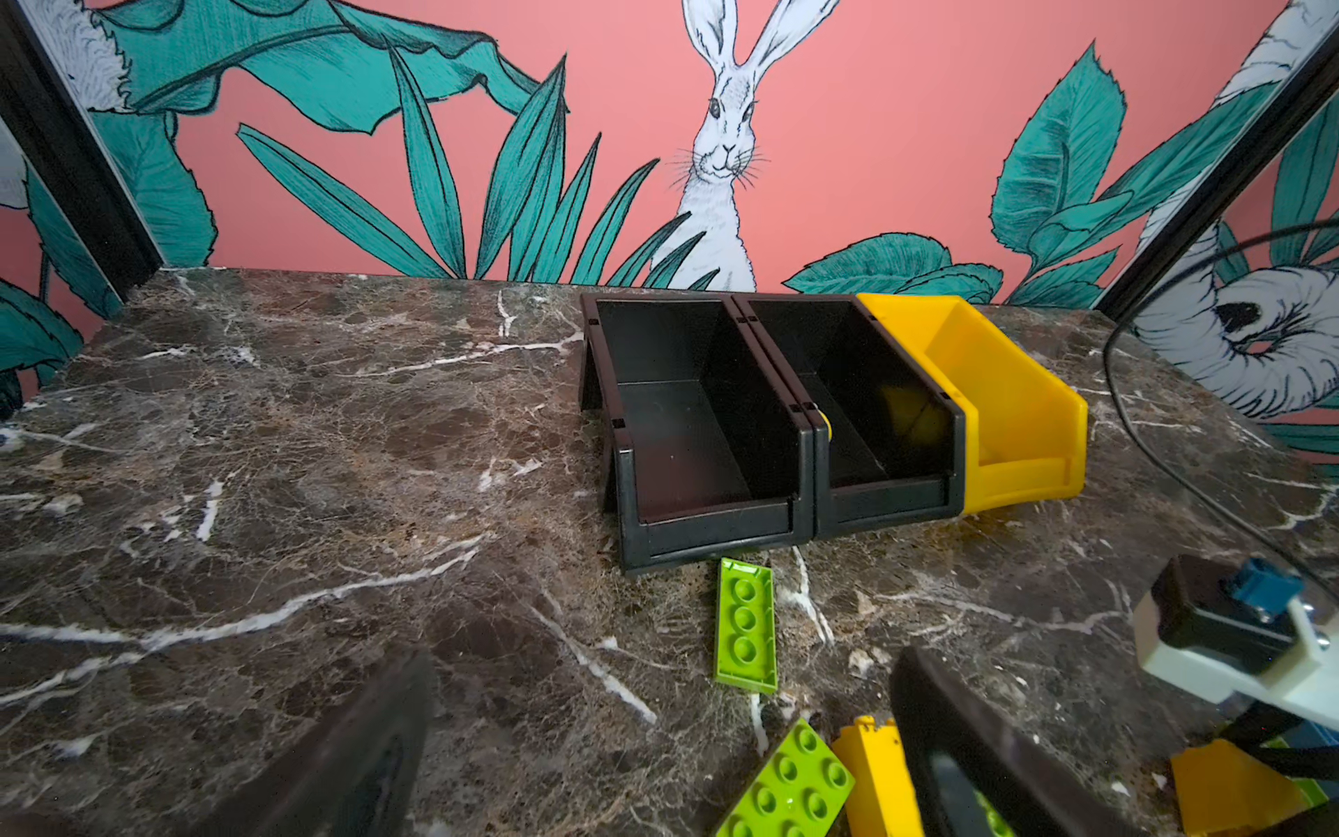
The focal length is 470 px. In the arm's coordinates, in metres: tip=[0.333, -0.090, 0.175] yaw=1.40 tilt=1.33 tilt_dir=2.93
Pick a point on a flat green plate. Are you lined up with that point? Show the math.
Flat green plate: pixel (745, 626)
Spot straight below the gripper: below the picture
Error right in the picture ≈ 0.079 m
Error up in the picture ≈ 0.086 m
Picture right, in the arm's axes = (cos(yaw), sin(yaw)) = (cos(1.40), sin(1.40)) = (0.170, 0.985)
Picture up, in the arm's axes = (-sin(yaw), cos(yaw)) = (-0.985, 0.170)
Move = error right × picture right + error up × picture up = 0.079 × (0.170, 0.985) + 0.086 × (-0.985, 0.170) = (-0.071, 0.092) m
Target = tip + move = (0.333, -0.090) + (-0.071, 0.092) = (0.262, 0.002) m
Length of the move = √((-0.071)² + 0.092²) = 0.116 m
Lined up (within 0.02 m)? 0.116 ≥ 0.02, so no
